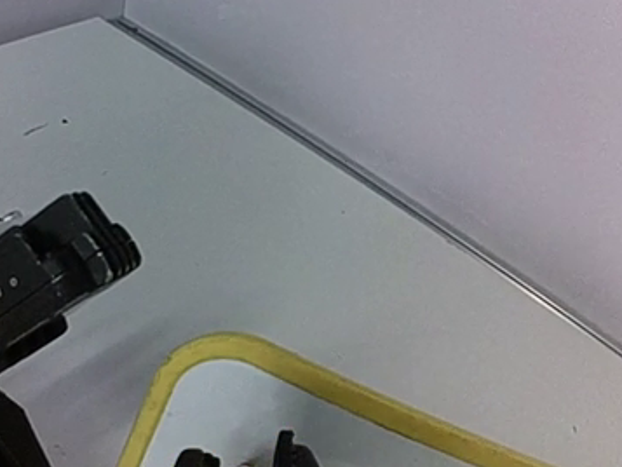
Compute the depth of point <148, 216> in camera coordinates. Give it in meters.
about 0.436 meters

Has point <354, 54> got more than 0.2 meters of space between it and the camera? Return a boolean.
true

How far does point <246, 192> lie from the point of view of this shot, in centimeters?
about 48.8 centimeters

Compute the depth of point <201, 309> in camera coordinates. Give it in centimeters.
about 38.9 centimeters

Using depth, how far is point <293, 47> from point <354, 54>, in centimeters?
about 7.1 centimeters

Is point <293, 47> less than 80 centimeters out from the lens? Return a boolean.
true

